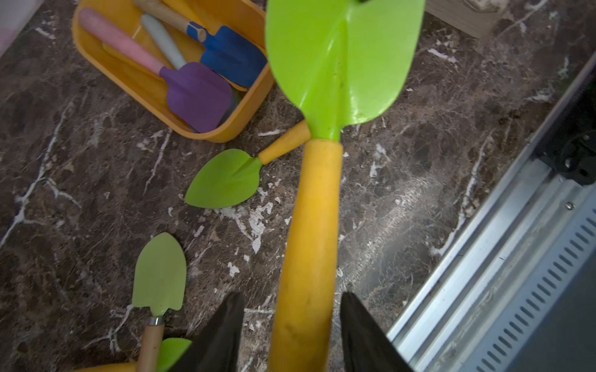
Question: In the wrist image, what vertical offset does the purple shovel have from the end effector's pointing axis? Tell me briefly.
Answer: Looks like 6.6 cm up.

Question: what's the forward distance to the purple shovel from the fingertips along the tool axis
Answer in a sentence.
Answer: It's 23.8 cm.

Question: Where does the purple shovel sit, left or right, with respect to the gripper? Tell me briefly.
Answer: The purple shovel? left.

